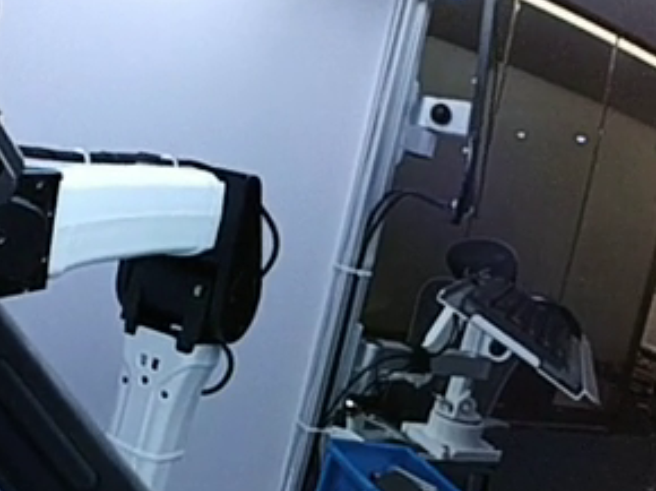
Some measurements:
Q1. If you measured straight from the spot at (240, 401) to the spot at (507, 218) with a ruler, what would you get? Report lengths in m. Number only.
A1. 3.4

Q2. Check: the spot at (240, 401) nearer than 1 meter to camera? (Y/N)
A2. Y

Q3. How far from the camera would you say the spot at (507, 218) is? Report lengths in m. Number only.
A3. 4.0

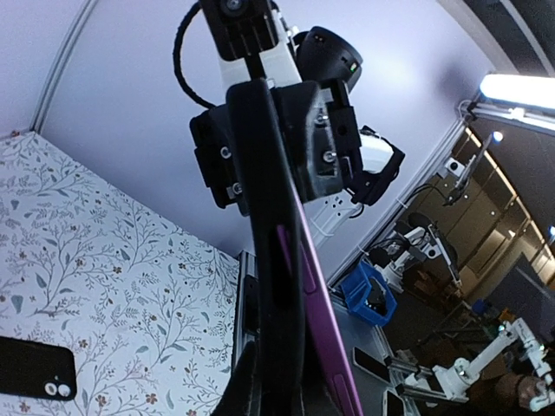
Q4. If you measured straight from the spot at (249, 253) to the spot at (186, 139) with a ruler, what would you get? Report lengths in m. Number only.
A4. 0.4

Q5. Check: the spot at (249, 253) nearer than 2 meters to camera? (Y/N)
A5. Y

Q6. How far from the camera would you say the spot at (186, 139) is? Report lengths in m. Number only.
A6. 0.7

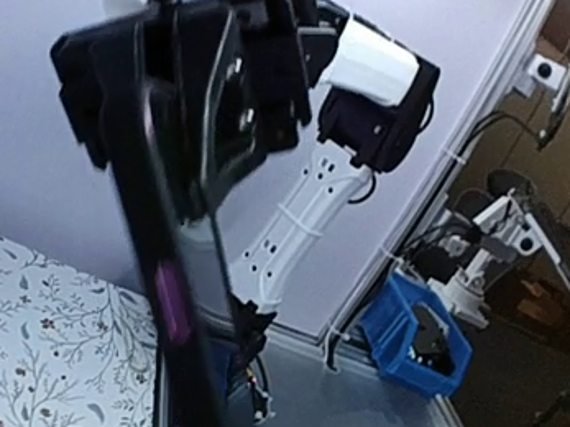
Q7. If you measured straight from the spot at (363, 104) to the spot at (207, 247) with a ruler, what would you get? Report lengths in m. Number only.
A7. 0.4

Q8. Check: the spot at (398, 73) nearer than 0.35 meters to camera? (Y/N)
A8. N

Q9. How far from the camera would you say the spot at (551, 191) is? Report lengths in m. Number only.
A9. 3.9

